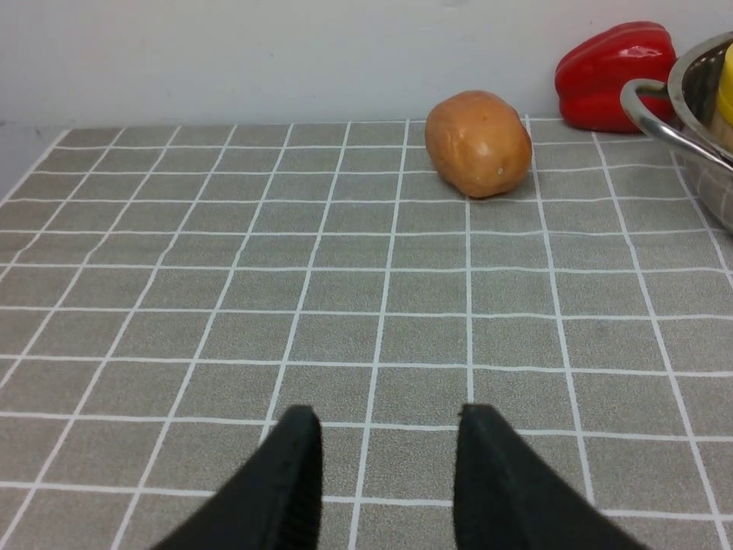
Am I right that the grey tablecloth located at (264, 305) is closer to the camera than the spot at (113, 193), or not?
yes
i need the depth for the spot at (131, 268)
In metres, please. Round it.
0.43 metres
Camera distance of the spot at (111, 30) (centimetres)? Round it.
55 centimetres
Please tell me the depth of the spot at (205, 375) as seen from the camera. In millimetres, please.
351 millimetres
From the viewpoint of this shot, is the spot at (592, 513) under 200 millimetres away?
yes
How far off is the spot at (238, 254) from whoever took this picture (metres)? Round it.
0.44 metres
